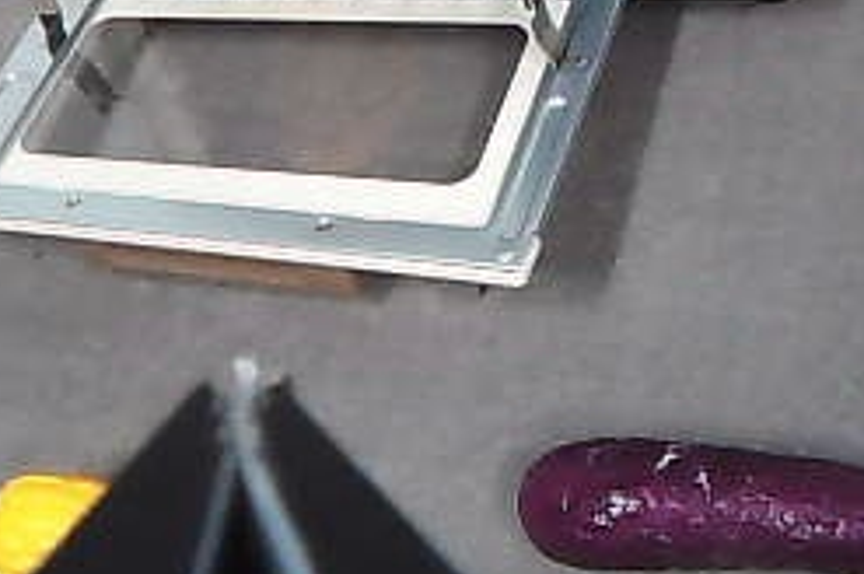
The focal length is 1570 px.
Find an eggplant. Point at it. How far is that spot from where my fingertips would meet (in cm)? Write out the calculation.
Where the fingertips would meet: pixel (250, 418), depth ≈ 13.4 cm
Eggplant: pixel (599, 502), depth ≈ 50.3 cm
Forward = object depth - fingertip depth = 50.3 - 13.4 = 36.9 cm
Right of the fingertips ≈ 11.1 cm
Down from the fingertips ≈ 9.8 cm
Straight-line distance = √(forward² + right² + down²) = √(36.9² + 11.1² + 9.8²) = 39.8 cm
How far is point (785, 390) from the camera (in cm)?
54.5
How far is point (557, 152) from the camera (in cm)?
58.8
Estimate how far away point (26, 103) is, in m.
0.726
